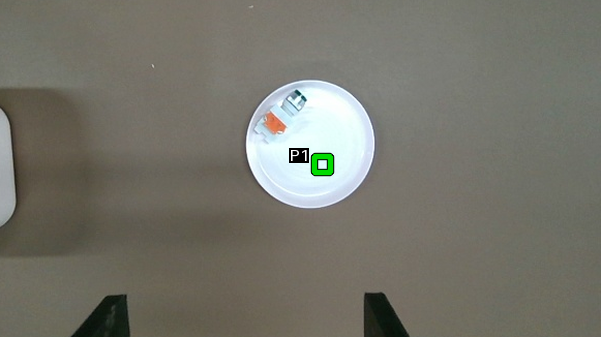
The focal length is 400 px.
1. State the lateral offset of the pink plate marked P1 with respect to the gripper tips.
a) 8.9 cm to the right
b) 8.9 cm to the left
a
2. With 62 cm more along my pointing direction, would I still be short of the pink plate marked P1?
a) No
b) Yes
a
